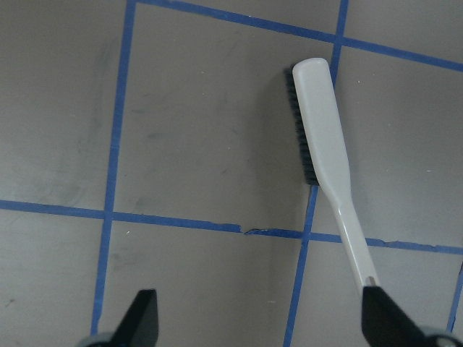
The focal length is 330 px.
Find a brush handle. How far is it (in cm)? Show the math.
Position in the image: (311, 74)
Edge pixels: (318, 181), (349, 174)
Apparent size = sqrt((349 - 318)**2 + (181 - 174)**2) = 32 px
True size ~ 3.4 cm
Depth = focal length * true size / apparent size = 330 * 3.4 / 32 = 35.1 cm
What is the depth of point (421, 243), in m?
0.447
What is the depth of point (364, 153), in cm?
41.8
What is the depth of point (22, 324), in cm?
37.8
